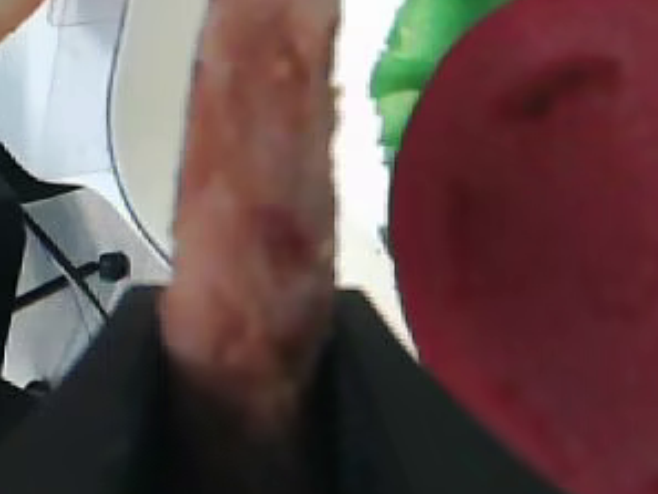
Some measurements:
Question: Determine whether the point at <399, 207> is positioned farther from the camera than the point at <351, 304>.
Answer: Yes.

Question: Depth estimate for the point at <74, 21>, please. Use millimeters.
Answer: About 312mm.

Question: What depth does the camera see the point at <592, 122> at, in millimeters?
Answer: About 151mm.

Question: Tell me the distance from the viewpoint to the point at <25, 103>. Use millimeters.
Answer: About 364mm.

Question: Which one is closer up, the point at <623, 399> or the point at <382, 402>?
Answer: The point at <382, 402>.

Question: For the log: distance between the point at <351, 304> and the point at <74, 21>, in millimeters?
Answer: About 225mm.

